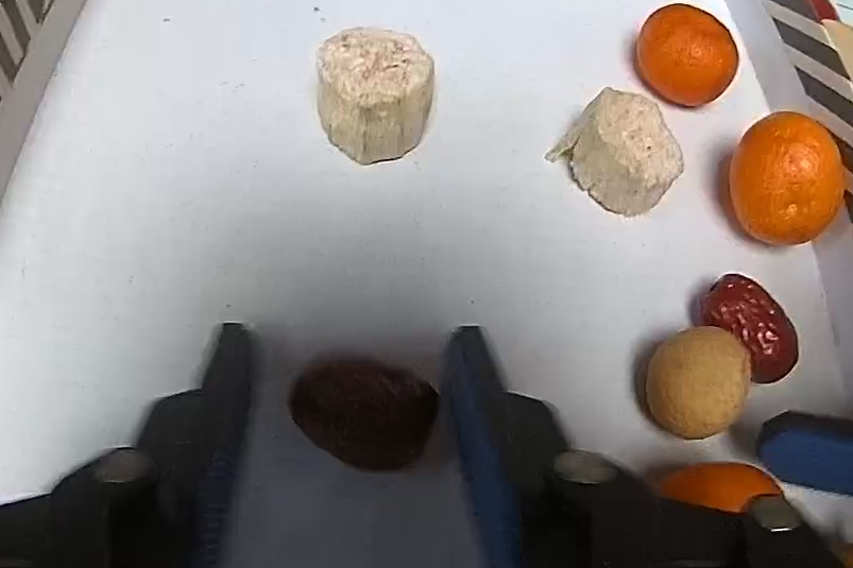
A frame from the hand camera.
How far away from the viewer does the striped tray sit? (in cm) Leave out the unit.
14.0
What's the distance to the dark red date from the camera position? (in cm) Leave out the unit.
11.4
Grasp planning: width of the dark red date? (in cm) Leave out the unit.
2.8
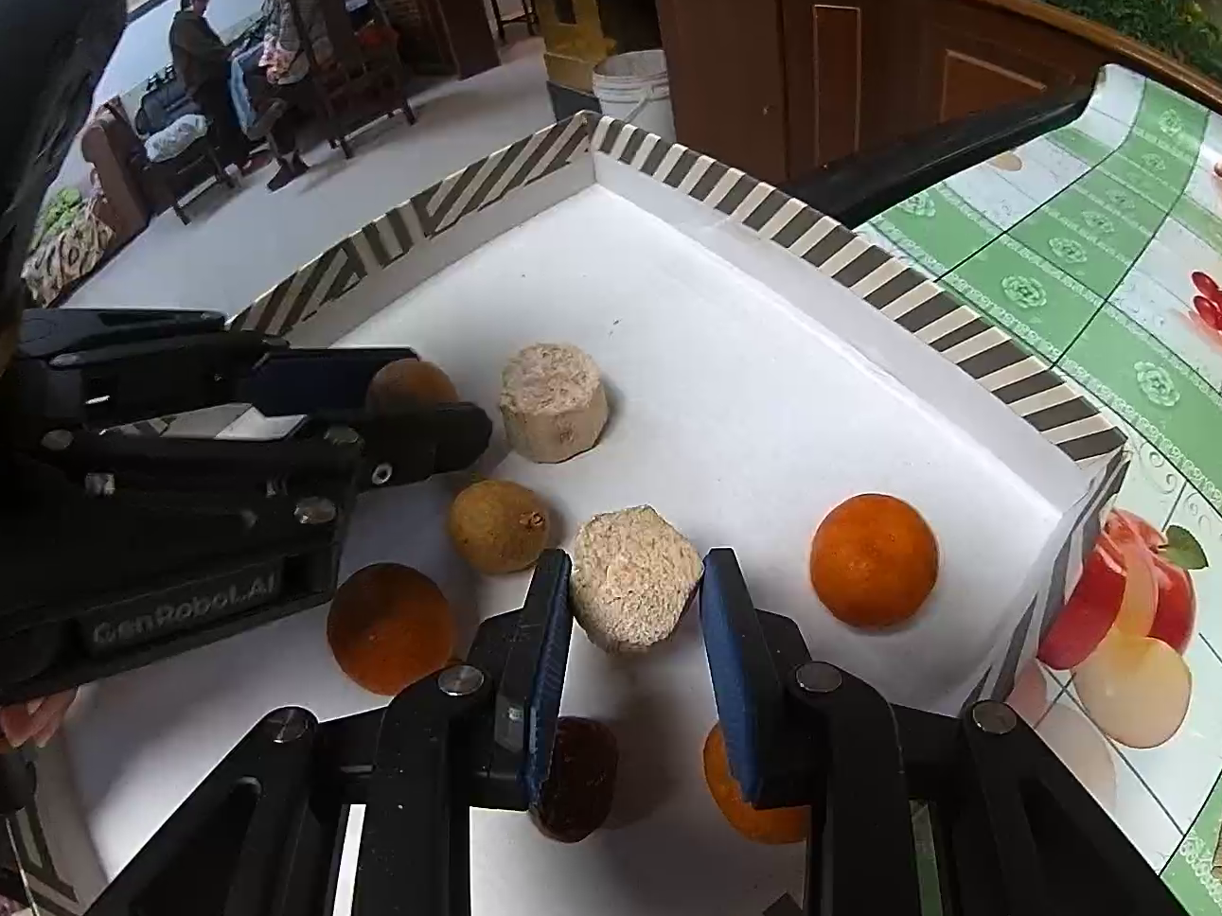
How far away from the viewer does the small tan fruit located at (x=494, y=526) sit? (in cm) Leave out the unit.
13.3
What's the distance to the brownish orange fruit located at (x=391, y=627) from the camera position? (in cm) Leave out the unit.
11.5
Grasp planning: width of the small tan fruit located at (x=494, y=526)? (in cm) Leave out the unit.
2.5
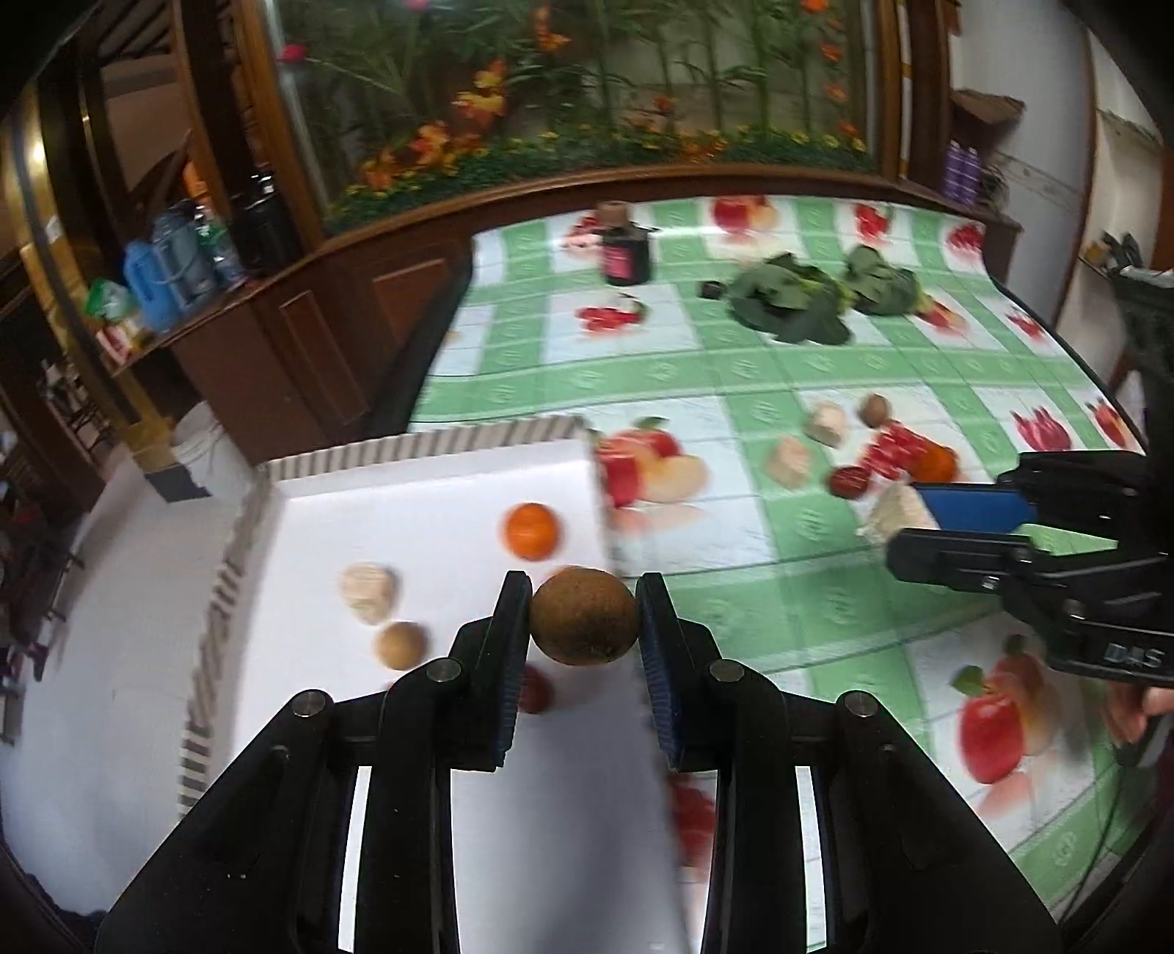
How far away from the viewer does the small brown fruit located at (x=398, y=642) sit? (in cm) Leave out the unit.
19.0
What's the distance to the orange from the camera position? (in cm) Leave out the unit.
22.9
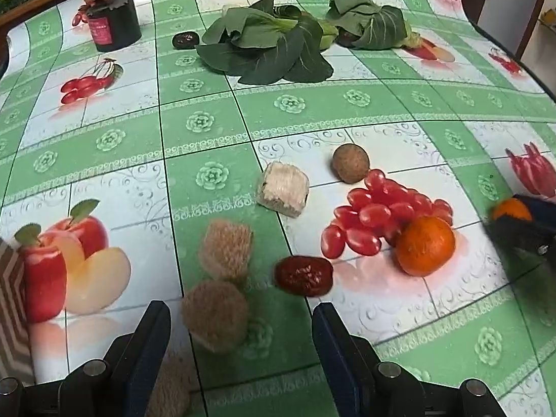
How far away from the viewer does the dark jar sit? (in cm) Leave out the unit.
26.1
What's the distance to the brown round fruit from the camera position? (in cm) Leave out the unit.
16.6
